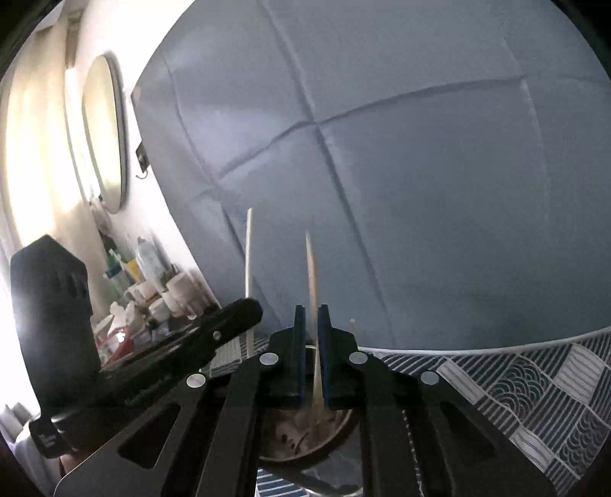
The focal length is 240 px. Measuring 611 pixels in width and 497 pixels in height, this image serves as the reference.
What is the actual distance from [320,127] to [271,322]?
0.343m

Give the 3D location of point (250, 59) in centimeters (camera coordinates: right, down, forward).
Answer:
(-6.2, -22.0, 19.2)

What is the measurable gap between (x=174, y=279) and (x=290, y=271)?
1.071 feet

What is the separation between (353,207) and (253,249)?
0.575 ft

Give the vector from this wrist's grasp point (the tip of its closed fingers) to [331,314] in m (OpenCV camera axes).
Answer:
(0.036, 0.049, 0.202)

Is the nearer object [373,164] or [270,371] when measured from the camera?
[270,371]

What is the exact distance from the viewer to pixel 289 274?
0.332 metres

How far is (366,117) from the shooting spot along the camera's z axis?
0.177 m

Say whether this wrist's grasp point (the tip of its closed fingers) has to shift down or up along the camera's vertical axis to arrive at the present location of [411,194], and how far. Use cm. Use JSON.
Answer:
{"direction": "up", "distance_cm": 9.1}

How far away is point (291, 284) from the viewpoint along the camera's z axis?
1.119 ft

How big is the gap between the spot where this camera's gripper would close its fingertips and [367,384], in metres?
0.067

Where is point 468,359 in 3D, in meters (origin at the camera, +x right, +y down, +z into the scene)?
(0.219, 0.140, 0.236)

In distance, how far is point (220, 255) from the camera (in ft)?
1.330

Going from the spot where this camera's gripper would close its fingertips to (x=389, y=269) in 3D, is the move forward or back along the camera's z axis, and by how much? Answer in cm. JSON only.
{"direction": "forward", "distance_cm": 11.6}

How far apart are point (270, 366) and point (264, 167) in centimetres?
23.5

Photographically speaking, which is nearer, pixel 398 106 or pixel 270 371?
pixel 270 371

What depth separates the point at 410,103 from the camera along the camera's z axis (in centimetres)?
15.2

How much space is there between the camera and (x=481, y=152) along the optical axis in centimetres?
14.0

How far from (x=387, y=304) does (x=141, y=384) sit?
26.5 centimetres

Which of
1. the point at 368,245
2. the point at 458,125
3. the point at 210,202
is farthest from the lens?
the point at 210,202

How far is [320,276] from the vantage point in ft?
0.994

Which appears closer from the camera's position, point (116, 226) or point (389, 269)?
point (389, 269)

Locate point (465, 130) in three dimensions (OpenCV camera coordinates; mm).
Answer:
(130, -101, 139)

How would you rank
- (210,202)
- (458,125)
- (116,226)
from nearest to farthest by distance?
(458,125) → (210,202) → (116,226)

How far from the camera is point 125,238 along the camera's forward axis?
709 millimetres

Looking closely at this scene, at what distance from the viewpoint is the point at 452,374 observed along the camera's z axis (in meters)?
0.231

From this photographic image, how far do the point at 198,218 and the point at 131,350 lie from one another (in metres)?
0.332
